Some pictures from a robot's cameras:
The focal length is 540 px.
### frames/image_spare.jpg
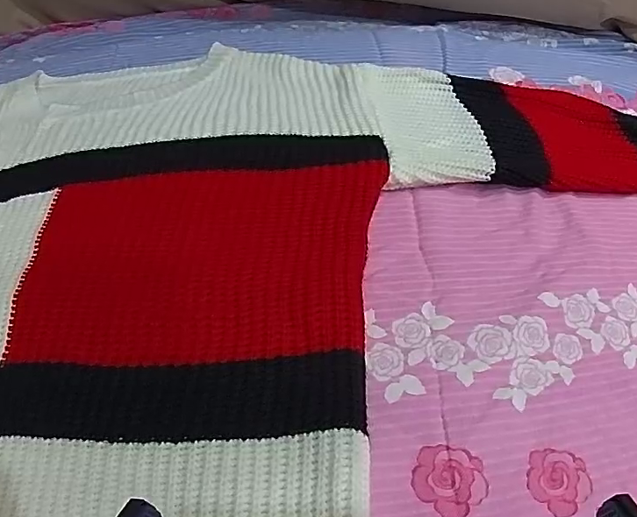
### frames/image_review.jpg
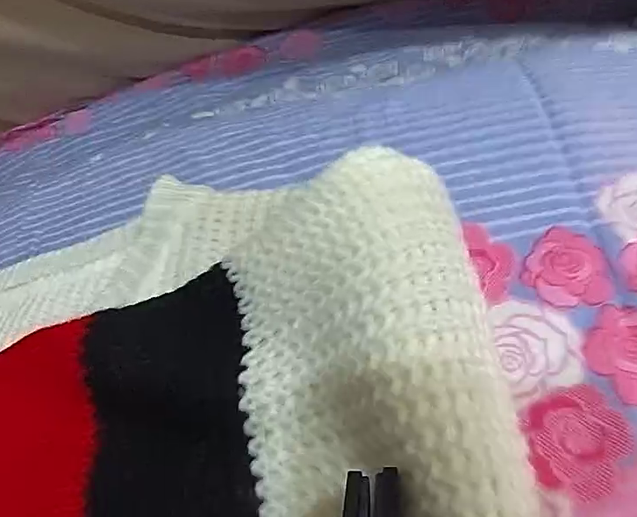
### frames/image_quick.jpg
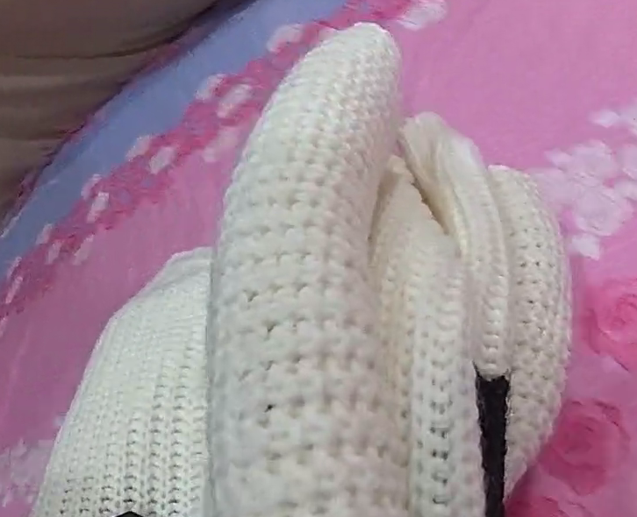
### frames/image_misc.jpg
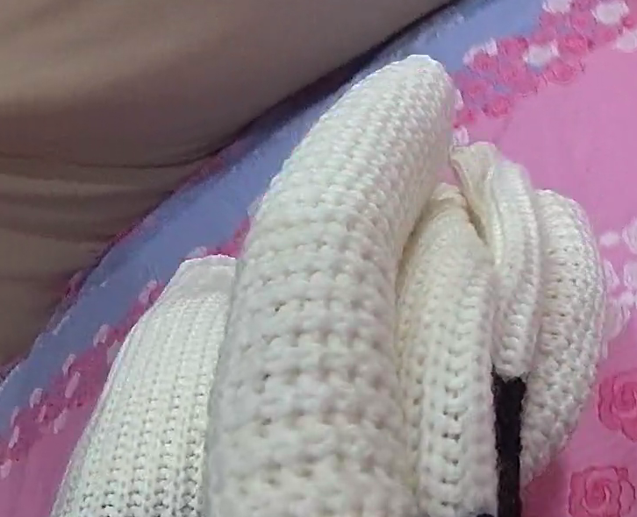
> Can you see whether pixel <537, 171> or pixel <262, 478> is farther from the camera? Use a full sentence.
Between pixel <537, 171> and pixel <262, 478>, the one lying at greater depth is pixel <537, 171>.
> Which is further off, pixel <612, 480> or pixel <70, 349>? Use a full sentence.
From the camera's viewpoint, the farther of pixel <612, 480> and pixel <70, 349> is pixel <70, 349>.
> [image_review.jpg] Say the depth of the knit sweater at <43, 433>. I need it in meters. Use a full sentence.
The camera sees the knit sweater at <43, 433> at a depth of 0.153 m.
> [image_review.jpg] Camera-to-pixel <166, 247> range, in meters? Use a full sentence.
In camera coordinates, pixel <166, 247> has a depth of 0.207 m.
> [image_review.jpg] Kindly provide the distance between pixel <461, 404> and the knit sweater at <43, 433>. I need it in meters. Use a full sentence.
The knit sweater at <43, 433> lies at a distance from pixel <461, 404> of about 0.130 m.
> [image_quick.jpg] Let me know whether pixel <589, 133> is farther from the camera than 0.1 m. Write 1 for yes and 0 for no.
1
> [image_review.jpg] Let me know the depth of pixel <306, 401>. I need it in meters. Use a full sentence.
Along the camera's viewing axis, pixel <306, 401> is 0.131 m out.
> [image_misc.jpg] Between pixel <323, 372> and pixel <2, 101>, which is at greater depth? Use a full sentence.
Depth comparison of pixel <323, 372> and pixel <2, 101>: the farther is pixel <2, 101>.
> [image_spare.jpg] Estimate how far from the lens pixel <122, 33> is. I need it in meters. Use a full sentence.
The depth of pixel <122, 33> is 0.610 m.
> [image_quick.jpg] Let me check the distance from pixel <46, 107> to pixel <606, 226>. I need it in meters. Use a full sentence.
Pixel <46, 107> and pixel <606, 226> sit about 0.805 m from each other.
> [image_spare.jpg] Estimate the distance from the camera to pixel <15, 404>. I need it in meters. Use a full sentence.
Pixel <15, 404> appears at a camera distance of 0.253 m.
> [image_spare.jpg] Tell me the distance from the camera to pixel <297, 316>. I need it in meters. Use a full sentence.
The camera's distance to pixel <297, 316> comes out to 0.291 m.
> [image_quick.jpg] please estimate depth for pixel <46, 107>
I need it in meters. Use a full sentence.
Pixel <46, 107> appears at a camera distance of 0.757 m.
